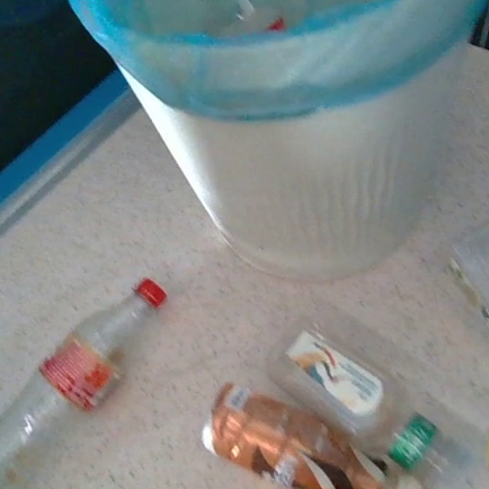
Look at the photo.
**Would a person facing the camera need to reach to their right to get the bin @ (331, 171)?**
no

**Would the bin @ (331, 171) appear on the right or left if this photo were shown mirrored?**
left

